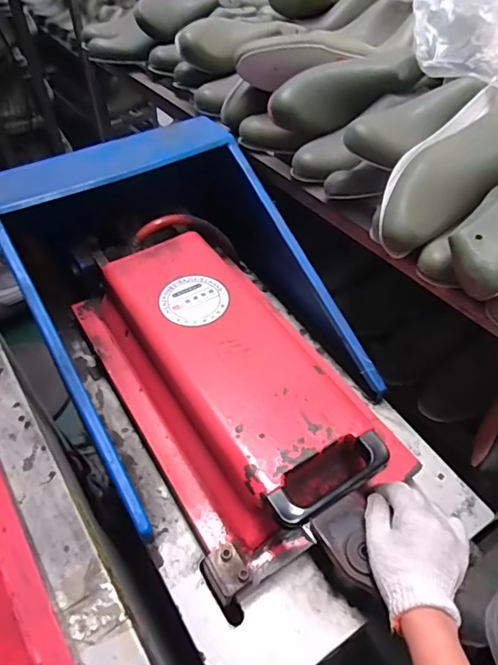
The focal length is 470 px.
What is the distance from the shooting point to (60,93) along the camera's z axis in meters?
2.005

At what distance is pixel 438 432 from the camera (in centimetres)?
73.7

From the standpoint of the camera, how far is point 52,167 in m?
0.740

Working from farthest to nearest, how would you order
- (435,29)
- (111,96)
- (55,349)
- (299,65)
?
(111,96) > (299,65) > (435,29) > (55,349)

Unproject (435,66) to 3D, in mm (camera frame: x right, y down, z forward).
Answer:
(263, -375, 674)

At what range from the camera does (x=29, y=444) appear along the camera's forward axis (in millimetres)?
660

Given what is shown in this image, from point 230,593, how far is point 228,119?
711 millimetres

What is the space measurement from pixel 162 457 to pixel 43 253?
0.387m

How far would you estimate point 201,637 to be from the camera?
518 millimetres

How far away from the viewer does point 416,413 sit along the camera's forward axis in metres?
0.744

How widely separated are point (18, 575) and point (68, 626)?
0.081m

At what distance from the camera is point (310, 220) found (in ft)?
2.763

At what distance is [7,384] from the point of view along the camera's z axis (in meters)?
0.728

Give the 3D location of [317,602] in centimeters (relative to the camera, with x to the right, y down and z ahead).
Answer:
(8.0, 31.5, 54.5)

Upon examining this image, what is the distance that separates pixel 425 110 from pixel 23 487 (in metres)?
0.731

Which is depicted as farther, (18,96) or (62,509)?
(18,96)

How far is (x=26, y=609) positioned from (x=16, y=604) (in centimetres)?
1.2

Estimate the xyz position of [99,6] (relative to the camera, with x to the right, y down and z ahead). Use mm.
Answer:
(-536, -1164, 1703)

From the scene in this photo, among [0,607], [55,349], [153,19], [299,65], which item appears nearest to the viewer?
[0,607]

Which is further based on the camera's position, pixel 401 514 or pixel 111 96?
pixel 111 96

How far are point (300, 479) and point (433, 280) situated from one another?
29.2cm

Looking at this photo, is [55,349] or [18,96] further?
[18,96]

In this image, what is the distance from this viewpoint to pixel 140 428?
2.141 ft
